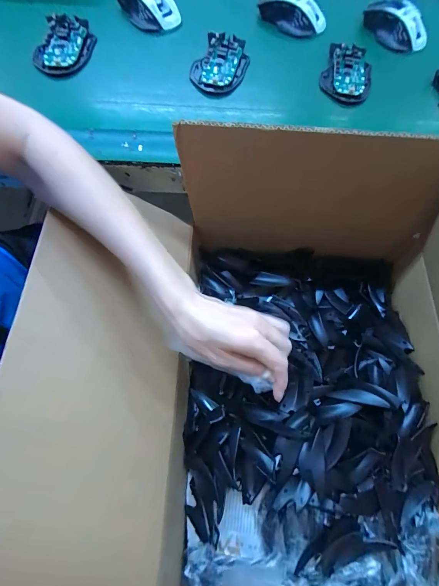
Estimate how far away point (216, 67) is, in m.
0.414
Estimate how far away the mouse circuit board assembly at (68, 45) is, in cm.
42.2
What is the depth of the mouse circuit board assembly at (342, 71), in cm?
41.4
